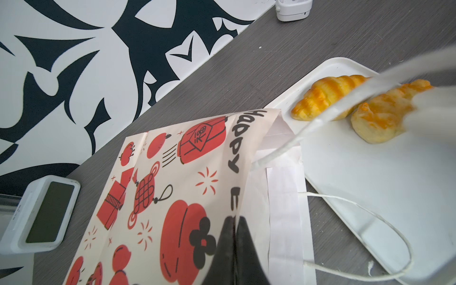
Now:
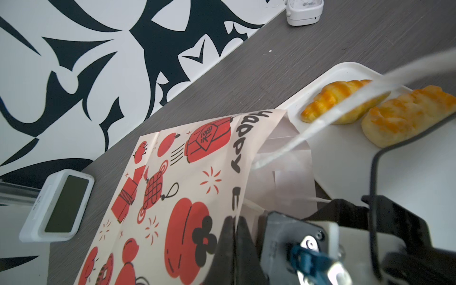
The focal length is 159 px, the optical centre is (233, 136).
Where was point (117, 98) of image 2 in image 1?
[103, 99]
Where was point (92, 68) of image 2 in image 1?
[73, 69]
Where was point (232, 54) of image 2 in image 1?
[222, 51]
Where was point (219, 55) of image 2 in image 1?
[209, 52]
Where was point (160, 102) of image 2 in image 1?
[149, 103]
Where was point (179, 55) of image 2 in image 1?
[166, 53]
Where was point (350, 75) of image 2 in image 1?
[340, 71]
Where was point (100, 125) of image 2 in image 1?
[85, 127]
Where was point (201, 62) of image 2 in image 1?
[190, 60]
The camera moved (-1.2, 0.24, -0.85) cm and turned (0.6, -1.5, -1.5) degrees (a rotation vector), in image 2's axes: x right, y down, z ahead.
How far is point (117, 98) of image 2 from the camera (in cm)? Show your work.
Match in image 1: (103, 99)
Lens distortion: small
Without the rotation = (103, 99) rotated by (-0.6, 1.5, 1.5) degrees = (111, 98)
Parallax in x = 111 - 117 = -6 px, too small to triangulate
Estimated depth ~ 43.6 cm
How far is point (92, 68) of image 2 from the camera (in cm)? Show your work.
Match in image 1: (73, 69)
Lens distortion: small, but non-square pixels can throw off triangulation
Estimated depth ~ 37.3 cm
